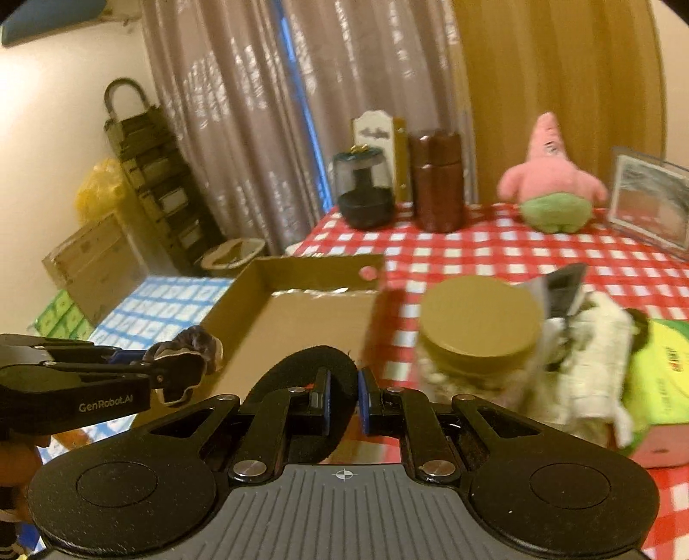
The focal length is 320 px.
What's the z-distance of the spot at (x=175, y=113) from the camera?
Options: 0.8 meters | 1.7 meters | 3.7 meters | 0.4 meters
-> 1.7 meters
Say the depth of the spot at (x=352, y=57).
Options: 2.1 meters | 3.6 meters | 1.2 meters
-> 1.2 meters
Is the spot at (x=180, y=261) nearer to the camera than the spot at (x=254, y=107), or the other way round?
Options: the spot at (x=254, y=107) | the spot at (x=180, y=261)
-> the spot at (x=254, y=107)
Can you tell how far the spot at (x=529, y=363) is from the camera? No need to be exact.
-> 0.2 meters
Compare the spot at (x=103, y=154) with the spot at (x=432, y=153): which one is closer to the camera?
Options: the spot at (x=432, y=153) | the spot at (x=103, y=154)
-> the spot at (x=432, y=153)
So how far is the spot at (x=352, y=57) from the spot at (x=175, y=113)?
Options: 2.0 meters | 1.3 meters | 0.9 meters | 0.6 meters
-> 1.3 meters
